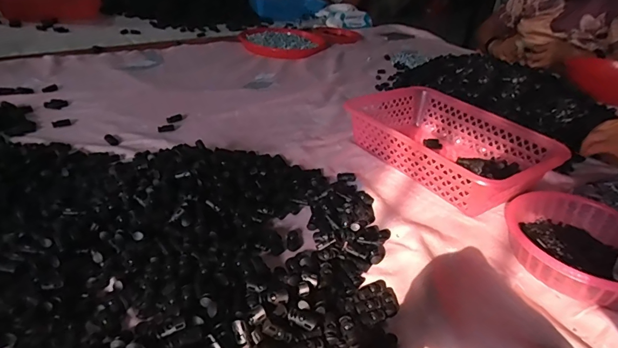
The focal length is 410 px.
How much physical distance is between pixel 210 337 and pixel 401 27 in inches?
53.93

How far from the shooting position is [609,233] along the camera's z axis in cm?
51.1

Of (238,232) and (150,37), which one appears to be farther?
(150,37)

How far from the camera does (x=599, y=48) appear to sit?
3.843 ft

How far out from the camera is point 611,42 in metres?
1.151

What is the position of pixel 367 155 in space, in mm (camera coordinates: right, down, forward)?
(96, -31, 682)

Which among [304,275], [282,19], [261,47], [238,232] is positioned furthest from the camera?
[282,19]

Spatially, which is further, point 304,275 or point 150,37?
point 150,37

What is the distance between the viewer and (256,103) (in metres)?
0.825

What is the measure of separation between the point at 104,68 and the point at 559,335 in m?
0.924

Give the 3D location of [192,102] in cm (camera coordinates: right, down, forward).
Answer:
(-22.8, -14.0, 80.6)

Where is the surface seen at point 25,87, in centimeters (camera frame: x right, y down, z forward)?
(-53.9, -16.5, 78.1)

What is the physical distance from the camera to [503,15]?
134.7 cm

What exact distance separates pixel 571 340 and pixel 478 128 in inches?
15.19

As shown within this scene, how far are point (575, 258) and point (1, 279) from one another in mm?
619

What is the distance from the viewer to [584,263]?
0.488 m

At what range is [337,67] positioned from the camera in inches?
40.96

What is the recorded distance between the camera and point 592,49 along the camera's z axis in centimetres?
118.8

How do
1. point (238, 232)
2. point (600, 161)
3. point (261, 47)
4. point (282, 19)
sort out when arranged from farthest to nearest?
point (282, 19) → point (261, 47) → point (600, 161) → point (238, 232)

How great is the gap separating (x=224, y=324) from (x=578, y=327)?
35.1cm

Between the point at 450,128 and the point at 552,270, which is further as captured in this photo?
the point at 450,128

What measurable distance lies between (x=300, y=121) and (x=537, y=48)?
0.806m

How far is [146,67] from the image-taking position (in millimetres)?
934
